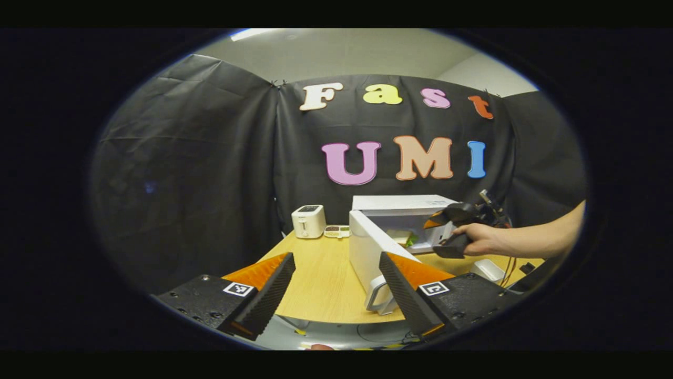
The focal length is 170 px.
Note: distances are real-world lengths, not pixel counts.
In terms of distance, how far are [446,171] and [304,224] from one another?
0.825 m

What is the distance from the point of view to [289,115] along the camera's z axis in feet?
2.863

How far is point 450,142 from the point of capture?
0.760 m

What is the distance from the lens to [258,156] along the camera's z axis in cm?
81.8

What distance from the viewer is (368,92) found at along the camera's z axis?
31.03 inches

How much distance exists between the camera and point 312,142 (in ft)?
2.931

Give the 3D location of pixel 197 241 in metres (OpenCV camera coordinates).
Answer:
(-0.571, 0.225, 0.482)

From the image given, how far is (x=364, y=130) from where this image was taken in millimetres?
843

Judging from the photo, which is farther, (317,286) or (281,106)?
(281,106)

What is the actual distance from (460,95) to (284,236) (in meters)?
1.617

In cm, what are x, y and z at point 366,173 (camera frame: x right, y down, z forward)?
(16.2, -12.0, 88.6)

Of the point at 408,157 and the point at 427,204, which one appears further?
the point at 408,157

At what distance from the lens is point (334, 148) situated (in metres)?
0.879

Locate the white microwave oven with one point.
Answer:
[399,202]

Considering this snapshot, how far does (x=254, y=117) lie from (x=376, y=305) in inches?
39.83

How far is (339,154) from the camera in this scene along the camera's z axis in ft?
2.895

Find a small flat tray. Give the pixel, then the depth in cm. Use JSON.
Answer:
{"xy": [337, 230], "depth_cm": 81.5}

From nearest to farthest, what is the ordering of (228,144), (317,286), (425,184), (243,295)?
1. (243,295)
2. (317,286)
3. (228,144)
4. (425,184)

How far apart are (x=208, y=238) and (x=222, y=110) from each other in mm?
652
